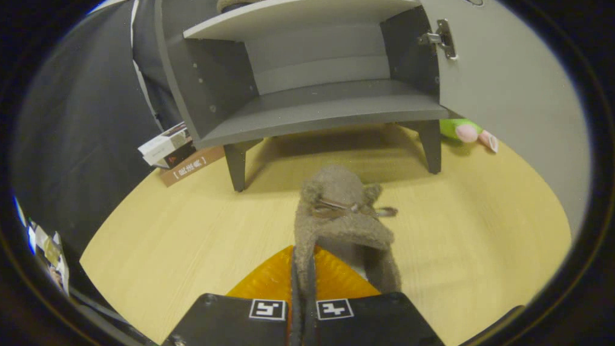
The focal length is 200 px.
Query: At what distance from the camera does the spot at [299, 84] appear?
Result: Roughly 405 mm
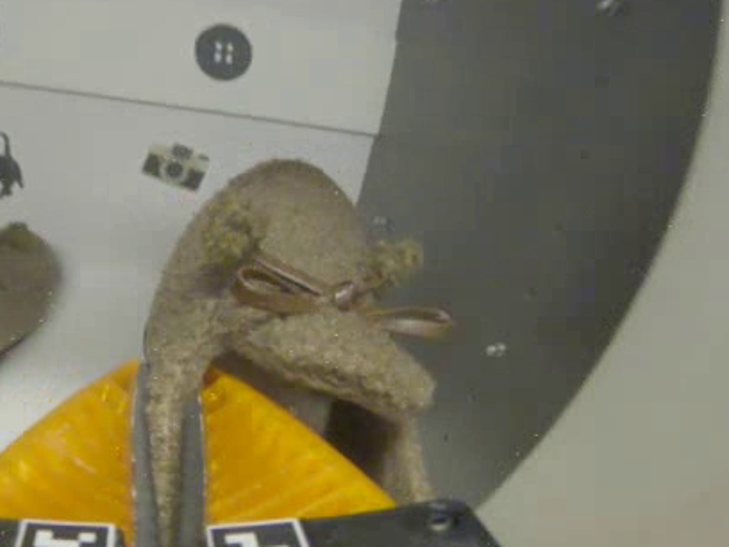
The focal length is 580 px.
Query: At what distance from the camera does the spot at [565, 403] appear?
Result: Roughly 197 mm
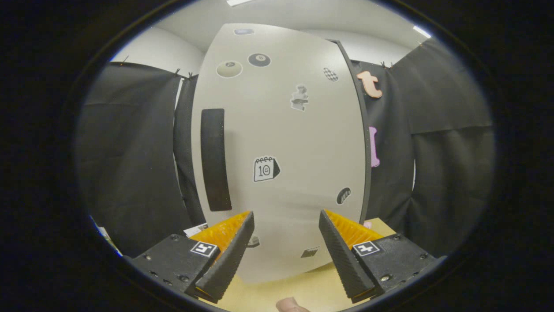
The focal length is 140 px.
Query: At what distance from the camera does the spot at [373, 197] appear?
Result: Roughly 810 mm
